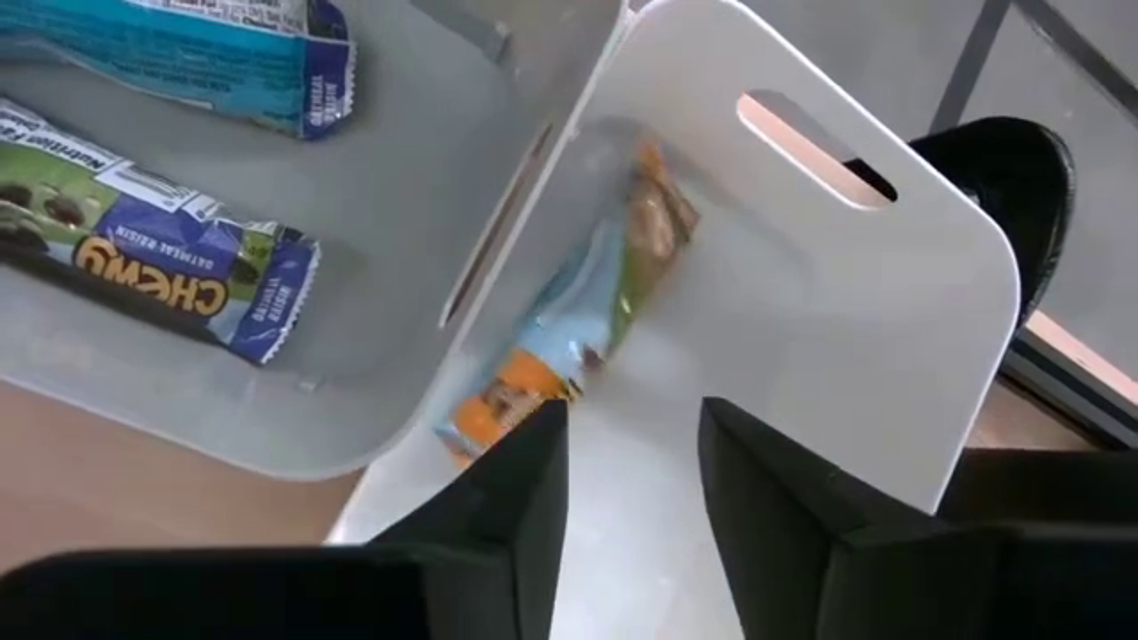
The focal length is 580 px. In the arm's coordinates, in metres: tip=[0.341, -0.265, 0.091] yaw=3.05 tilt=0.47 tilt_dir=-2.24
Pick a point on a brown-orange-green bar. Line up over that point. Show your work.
Brown-orange-green bar: pixel (578, 320)
Going straight down, the gripper lands at: (554, 387)
Offset right in the image ≈ 0.008 m
Offset up in the image ≈ 0.020 m
Image right, in the arm's axes = (cos(yaw), sin(yaw)) = (cos(3.05), sin(3.05)) = (-0.996, 0.091)
Image up, in the arm's axes = (-sin(yaw), cos(yaw)) = (-0.091, -0.996)
Move = offset right * image right + offset up * image up = 0.008 * (-0.996, 0.091) + 0.020 * (-0.091, -0.996) = (-0.010, -0.019) m
Target = tip + move = (0.341, -0.265) + (-0.010, -0.019) = (0.331, -0.284) m
Distance to move = sqrt((-0.010)^2 + (-0.019)^2) = 0.021 m
Lined up before moving (within 0.02 m)? 0.021 >= 0.02, so no
